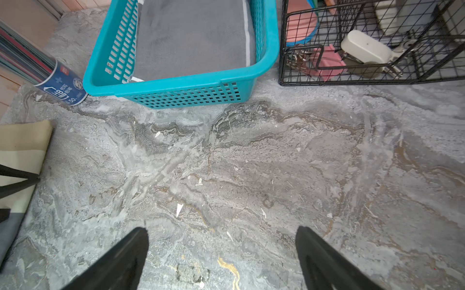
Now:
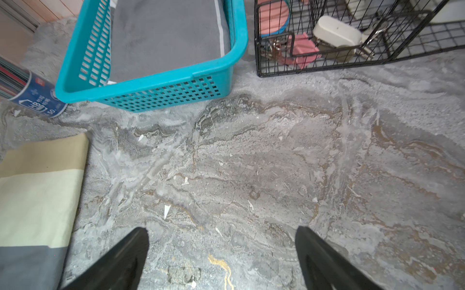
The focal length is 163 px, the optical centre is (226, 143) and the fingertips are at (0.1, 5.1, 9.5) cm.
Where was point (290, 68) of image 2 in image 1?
[313, 80]
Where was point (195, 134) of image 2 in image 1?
[211, 136]
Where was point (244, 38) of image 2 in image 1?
[275, 50]
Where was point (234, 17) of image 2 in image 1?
[266, 27]
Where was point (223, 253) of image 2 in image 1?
[233, 258]
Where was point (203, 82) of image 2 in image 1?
[226, 87]
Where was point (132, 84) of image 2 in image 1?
[159, 84]
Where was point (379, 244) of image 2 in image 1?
[393, 268]
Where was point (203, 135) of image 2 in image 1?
[219, 138]
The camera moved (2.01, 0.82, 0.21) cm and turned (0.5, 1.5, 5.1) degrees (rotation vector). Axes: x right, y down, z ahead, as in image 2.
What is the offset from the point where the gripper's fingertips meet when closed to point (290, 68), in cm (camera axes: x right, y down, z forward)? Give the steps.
Match in image 1: (313, 80)
Lens distortion: small
With the camera's turn undone = (313, 80) rotated by (-0.5, -1.5, -5.1) degrees = (302, 75)
Parallax in x = 302 − 290 = 12 px
Pixels from centre = 302 − 226 = 76 px
Depth = (focal length × move right − pixels from centre × move ahead) / parallax = (163 × 2.01 − 76 × 0.21) / 12 = (327.63 − 15.96) / 12 = 311.67 / 12 = 26.0 cm
Right of the camera ≈ 10.4 cm
Down from the camera ≈ -11.2 cm
Offset = (right, down, depth) − fingertips = (10.4, -11.2, 26.0) − (0.1, 5.1, 9.5) = (10.3, -16.3, 16.5) cm
Would closing now pinch that exact spot? no
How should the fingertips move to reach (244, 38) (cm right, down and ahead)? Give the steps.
Match in image 1: (275, 50)
Lens distortion: small
With the camera's turn undone = (275, 50) rotated by (-0.5, -1.5, -5.1) degrees = (262, 49)
Parallax in x = 262 − 244 = 18 px
Pixels from centre = 262 − 226 = 36 px
Depth = (focal length × move right − pixels from centre × move ahead) / parallax = (163 × 2.01 − 36 × 0.21) / 18 = (327.63 − 7.56) / 18 = 320.07 / 18 = 17.8 cm
Right of the camera ≈ 2.0 cm
Down from the camera ≈ -10.8 cm
Offset = (right, down, depth) − fingertips = (2.0, -10.8, 17.8) − (0.1, 5.1, 9.5) = (1.9, -15.9, 8.3) cm
Would closing now pinch that exact spot? no
